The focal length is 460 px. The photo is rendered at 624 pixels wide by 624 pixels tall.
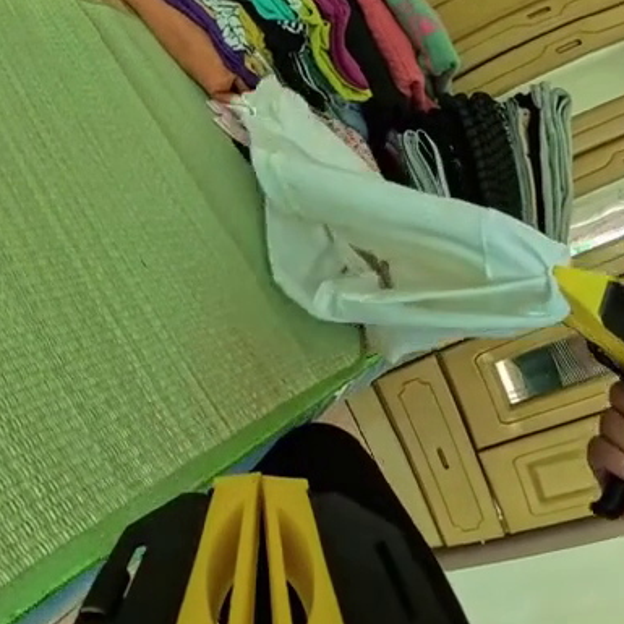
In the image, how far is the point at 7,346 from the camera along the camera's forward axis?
0.980 ft

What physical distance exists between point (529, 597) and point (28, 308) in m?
1.958

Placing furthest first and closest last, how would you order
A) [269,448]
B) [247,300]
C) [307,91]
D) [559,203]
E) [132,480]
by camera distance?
[559,203]
[307,91]
[247,300]
[269,448]
[132,480]

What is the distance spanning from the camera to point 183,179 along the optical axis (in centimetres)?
62.6

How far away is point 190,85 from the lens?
830 millimetres

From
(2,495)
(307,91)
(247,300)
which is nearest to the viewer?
(2,495)

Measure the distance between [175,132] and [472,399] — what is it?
56.34 inches

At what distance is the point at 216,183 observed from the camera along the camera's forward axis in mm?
687

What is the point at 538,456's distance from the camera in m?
1.625

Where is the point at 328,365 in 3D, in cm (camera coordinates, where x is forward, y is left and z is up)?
(65.5, -2.3, -7.4)

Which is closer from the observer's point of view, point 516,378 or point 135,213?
point 135,213

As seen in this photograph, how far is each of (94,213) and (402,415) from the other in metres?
1.581

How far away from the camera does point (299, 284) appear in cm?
63.8

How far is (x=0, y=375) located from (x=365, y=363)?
0.574 metres

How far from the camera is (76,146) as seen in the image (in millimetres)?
490

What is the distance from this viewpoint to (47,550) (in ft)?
0.769

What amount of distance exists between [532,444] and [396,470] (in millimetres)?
581

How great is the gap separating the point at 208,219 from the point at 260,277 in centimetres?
10.4

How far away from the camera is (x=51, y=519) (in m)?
0.249

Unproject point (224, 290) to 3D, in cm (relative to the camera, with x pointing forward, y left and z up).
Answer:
(55.0, 10.2, 2.7)

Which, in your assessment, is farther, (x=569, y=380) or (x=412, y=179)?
(x=569, y=380)

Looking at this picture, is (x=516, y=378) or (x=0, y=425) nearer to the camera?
(x=0, y=425)

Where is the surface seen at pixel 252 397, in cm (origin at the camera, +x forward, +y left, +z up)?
(48.1, 6.3, -8.9)
